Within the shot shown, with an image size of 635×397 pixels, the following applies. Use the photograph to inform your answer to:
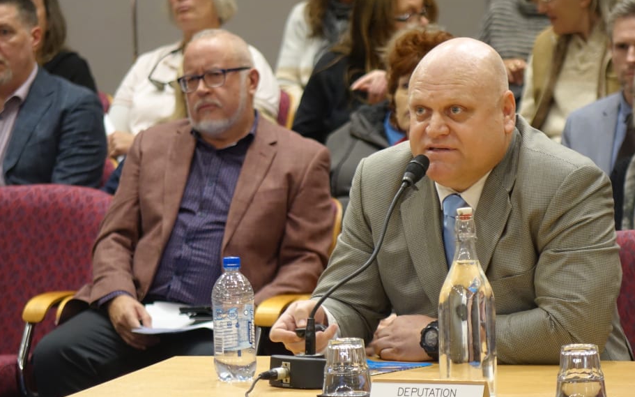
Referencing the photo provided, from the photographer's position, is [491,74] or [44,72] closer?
[491,74]

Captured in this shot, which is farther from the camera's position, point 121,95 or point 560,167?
point 121,95

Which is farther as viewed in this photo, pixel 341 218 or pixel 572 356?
pixel 341 218

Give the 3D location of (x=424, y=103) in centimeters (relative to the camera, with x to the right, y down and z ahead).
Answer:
(22, -20, 437)

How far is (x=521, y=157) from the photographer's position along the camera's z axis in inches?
180

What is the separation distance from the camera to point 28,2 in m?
9.12

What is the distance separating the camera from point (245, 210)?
6748 millimetres

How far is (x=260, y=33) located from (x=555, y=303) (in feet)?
27.7

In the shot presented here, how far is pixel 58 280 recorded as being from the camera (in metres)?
7.11

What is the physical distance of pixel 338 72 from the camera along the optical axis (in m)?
9.21

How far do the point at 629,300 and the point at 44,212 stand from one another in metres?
2.56

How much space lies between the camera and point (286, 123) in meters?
9.62

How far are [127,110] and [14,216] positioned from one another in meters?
3.23

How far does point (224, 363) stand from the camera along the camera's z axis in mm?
4013

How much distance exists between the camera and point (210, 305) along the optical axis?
6.53 meters

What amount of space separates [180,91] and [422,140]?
4.50m

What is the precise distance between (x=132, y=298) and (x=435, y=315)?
6.87 feet

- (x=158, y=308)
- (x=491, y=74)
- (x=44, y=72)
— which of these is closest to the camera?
(x=491, y=74)

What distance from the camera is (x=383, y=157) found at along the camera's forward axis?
4.96m

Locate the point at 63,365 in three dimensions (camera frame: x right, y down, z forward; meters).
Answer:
(-0.77, 0.51, 6.42)

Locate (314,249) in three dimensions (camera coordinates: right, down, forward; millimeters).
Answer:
(-11, 162, 6707)

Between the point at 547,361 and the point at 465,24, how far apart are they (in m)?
7.92

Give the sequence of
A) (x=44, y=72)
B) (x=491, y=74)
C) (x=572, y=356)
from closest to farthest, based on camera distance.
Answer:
(x=572, y=356), (x=491, y=74), (x=44, y=72)
